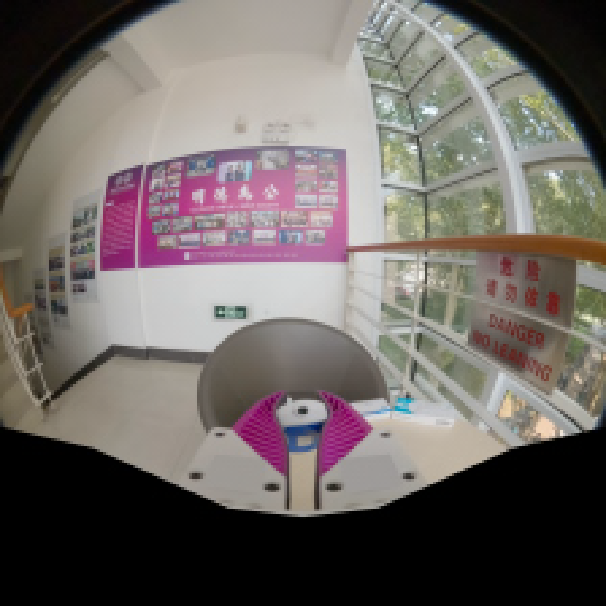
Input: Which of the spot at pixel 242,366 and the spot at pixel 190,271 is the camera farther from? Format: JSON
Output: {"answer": "spot at pixel 190,271"}
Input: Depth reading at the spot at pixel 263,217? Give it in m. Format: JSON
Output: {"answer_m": 2.11}
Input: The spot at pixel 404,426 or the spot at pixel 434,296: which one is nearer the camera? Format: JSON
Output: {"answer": "spot at pixel 404,426"}
